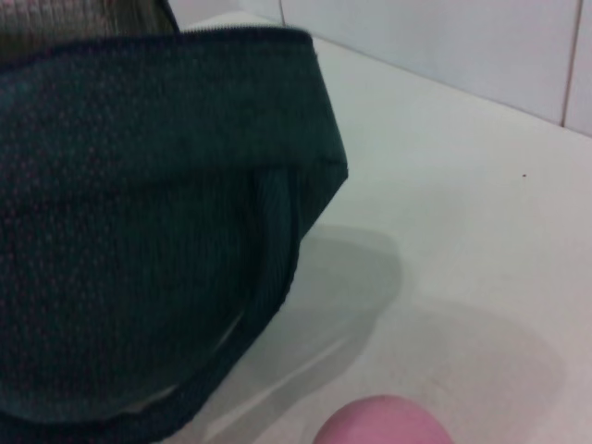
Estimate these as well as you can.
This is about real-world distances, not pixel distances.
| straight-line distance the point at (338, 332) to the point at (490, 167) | 18.8 cm |
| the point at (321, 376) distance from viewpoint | 28.0 cm |
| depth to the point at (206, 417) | 26.8 cm |
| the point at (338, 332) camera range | 30.1 cm |
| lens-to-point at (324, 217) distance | 38.2 cm |
